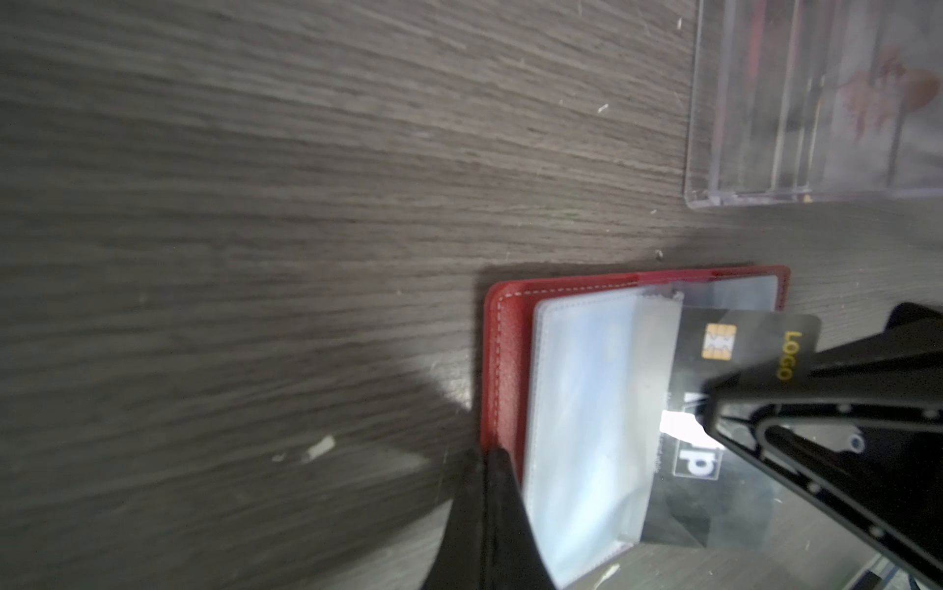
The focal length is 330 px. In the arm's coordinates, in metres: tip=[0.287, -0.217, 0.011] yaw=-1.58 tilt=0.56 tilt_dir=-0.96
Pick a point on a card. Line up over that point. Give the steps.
Card: at (740, 347)
Going straight down, the gripper lands at: (471, 467)
Offset right in the picture ≈ 0.081 m
Offset up in the picture ≈ 0.031 m
Picture right, in the arm's axes = (cos(yaw), sin(yaw)) = (cos(-1.58), sin(-1.58)) = (-0.009, -1.000)
Picture up, in the arm's axes = (-sin(yaw), cos(yaw)) = (1.000, -0.009)
Move = offset right * picture right + offset up * picture up = 0.081 * (-0.009, -1.000) + 0.031 * (1.000, -0.009) = (0.030, -0.081) m
Target = tip + move = (0.287, -0.217) + (0.030, -0.081) = (0.317, -0.298) m
Distance to move = sqrt(0.030^2 + (-0.081)^2) = 0.086 m
Lined up before the move (within 0.02 m)? 0.086 >= 0.02, so no
